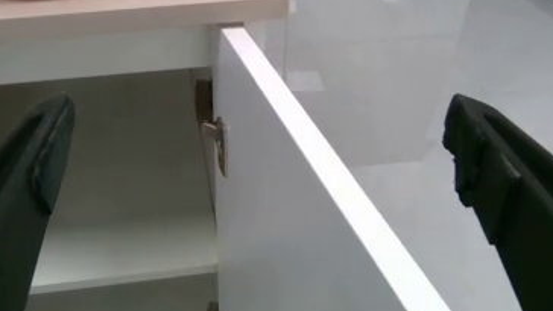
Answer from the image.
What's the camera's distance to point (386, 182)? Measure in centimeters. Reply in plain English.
From the viewpoint of this photo, point (386, 182) is 118.8 centimeters away.

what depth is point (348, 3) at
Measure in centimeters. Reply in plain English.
Point (348, 3) sits 104.3 centimeters from the camera.

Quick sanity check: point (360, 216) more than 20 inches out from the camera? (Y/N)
N

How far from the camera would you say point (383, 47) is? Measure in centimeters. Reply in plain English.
Seen from the camera, point (383, 47) lies at a depth of 114.4 centimeters.

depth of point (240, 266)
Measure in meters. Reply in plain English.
The distance from the camera to point (240, 266) is 0.478 meters.

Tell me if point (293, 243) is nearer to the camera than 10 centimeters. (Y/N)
N

